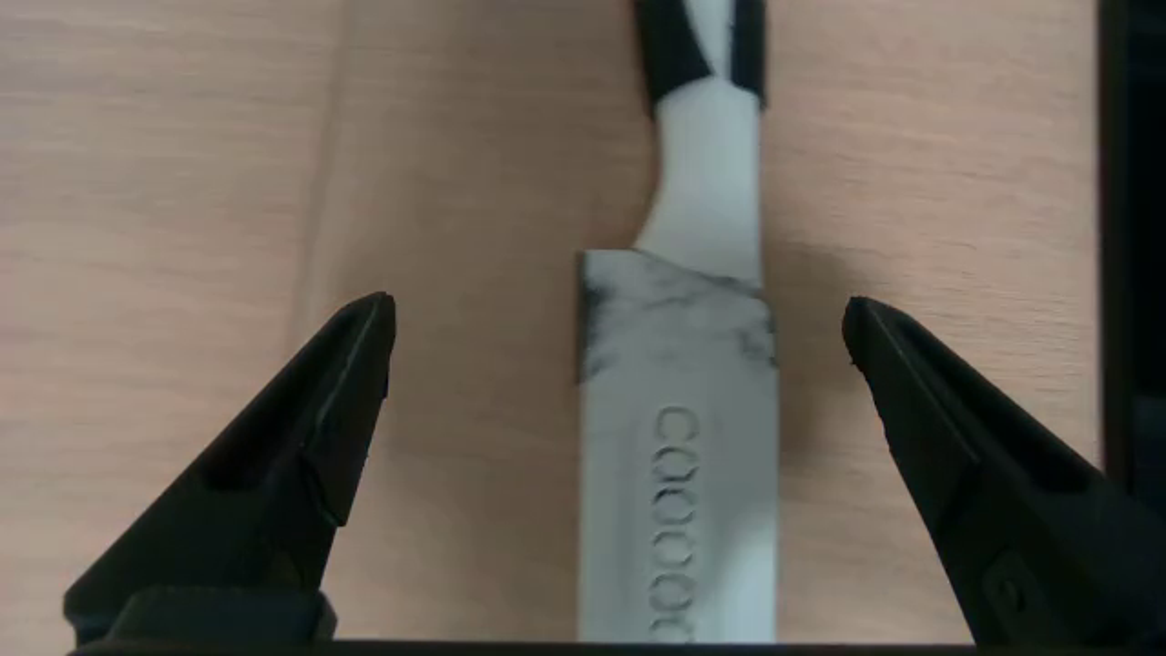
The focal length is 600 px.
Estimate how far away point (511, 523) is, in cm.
16.2
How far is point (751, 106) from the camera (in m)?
0.166
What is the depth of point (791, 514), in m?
0.163
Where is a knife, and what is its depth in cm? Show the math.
Pixel: (678, 365)
Edge pixels: (580, 320), (773, 321)
Size in the image = √((773 - 580)² + (321 - 320)²) = 193 px
Actual size ≈ 5.0 cm
Distance = focal length · actual size / size in the image = 600 · 5.0 / 193 = 15.5 cm
